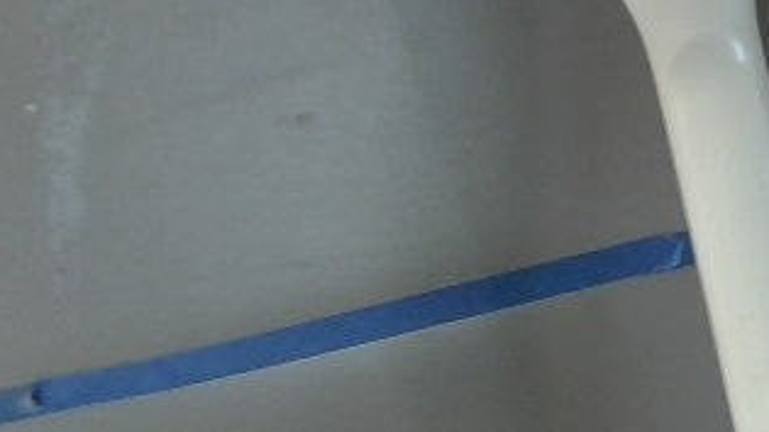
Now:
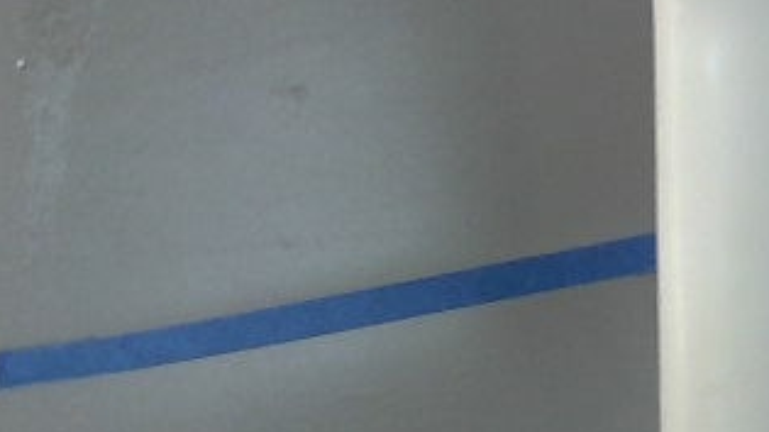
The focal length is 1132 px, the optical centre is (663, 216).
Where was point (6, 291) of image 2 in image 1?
[39, 323]
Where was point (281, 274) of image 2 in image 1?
[301, 293]
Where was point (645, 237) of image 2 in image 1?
[647, 242]
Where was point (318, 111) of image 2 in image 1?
[323, 136]
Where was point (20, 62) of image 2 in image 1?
[29, 105]
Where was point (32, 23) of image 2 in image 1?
[36, 67]
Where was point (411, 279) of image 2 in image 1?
[426, 291]
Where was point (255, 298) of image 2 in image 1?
[278, 317]
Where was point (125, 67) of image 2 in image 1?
[131, 104]
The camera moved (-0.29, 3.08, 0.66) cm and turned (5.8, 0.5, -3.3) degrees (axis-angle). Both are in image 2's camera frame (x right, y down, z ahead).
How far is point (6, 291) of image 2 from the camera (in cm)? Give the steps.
Match in image 1: (39, 323)
Lens distortion: small
Corrected for the turn = (39, 323) rotated by (-5.8, -0.5, 3.3) degrees = (9, 404)
Shift in y = 404 - 291 = 113 px
Pixels from centre = 404 - 216 = 188 px
Depth = (focal length × move down - pixels from centre × move ahead) / shift = (1132 × 3.08 - 188 × 0.66) / 113 = (3486.56 - 124.08) / 113 = 3362.48 / 113 = 29.8 cm
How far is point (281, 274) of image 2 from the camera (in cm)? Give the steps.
Match in image 1: (301, 293)
Lens distortion: small
Corrected for the turn = (301, 293) rotated by (-5.8, -0.5, 3.3) degrees = (279, 388)
Shift in y = 388 - 274 = 114 px
Pixels from centre = 388 - 216 = 172 px
Depth = (focal length × move down - pixels from centre × move ahead) / shift = (1132 × 3.08 - 172 × 0.66) / 114 = (3486.56 - 113.52) / 114 = 3373.04 / 114 = 29.6 cm
